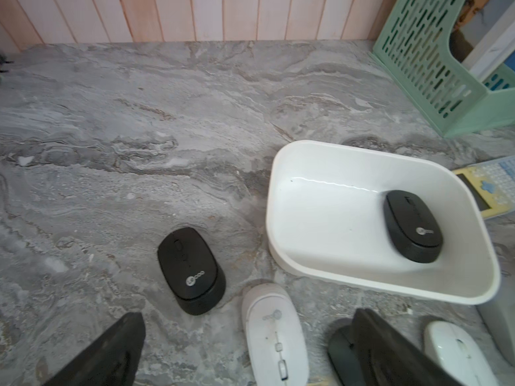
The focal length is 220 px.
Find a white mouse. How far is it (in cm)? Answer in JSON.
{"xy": [277, 346], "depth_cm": 20.8}
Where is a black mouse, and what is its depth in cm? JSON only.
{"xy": [193, 272], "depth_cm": 23.7}
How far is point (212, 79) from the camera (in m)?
0.44
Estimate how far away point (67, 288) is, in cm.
25.1
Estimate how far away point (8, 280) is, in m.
0.25
